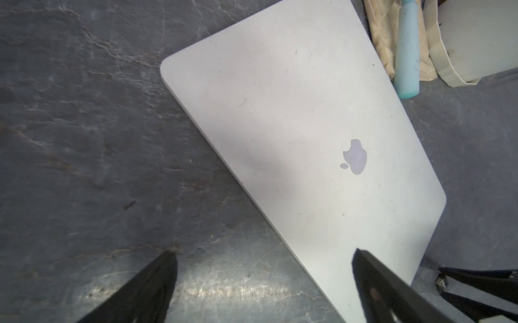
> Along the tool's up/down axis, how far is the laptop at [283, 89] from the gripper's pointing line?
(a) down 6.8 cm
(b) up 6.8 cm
b
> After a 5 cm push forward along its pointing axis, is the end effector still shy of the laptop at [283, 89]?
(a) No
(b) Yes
b
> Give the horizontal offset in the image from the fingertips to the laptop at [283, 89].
right 1.9 cm
